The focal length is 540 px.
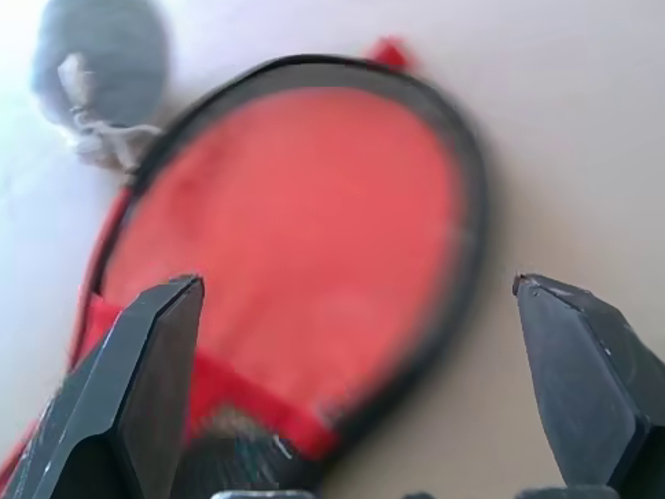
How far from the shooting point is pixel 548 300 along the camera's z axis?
0.356ft

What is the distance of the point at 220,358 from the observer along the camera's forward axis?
8.55 inches

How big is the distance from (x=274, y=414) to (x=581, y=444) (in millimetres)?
127

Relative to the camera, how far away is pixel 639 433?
77 mm

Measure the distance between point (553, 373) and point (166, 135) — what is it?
0.246 metres

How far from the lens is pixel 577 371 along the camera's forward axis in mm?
95

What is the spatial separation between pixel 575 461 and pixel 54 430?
0.275ft

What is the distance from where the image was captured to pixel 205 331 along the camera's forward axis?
226 millimetres

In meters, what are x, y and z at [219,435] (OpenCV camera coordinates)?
(-0.042, 0.069, 0.198)

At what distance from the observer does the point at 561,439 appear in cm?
9.9

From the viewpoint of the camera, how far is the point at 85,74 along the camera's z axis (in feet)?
0.948

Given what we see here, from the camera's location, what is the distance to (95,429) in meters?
0.074

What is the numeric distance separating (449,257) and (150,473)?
0.156 metres

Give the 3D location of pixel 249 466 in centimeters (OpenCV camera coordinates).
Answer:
(-3.0, 7.7, 18.9)

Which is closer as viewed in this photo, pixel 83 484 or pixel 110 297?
pixel 83 484

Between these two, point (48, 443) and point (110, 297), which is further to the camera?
point (110, 297)

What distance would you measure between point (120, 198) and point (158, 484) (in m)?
0.221

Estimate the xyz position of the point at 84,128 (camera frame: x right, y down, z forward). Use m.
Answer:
(-0.136, -0.066, 0.292)

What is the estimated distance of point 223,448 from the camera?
0.195 metres
